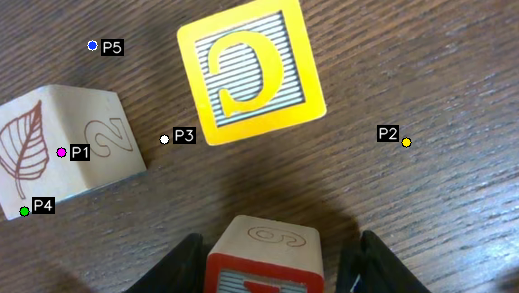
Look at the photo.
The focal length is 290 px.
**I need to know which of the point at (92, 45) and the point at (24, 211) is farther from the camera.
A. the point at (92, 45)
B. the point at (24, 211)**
A

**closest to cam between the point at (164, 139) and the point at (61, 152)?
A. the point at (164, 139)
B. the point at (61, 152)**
B

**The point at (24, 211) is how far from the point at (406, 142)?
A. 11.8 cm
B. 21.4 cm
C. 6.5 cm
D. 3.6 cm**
A

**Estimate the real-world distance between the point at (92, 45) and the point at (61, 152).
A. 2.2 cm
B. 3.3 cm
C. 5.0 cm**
C

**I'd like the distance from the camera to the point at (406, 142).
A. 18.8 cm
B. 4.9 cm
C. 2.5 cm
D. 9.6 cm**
D

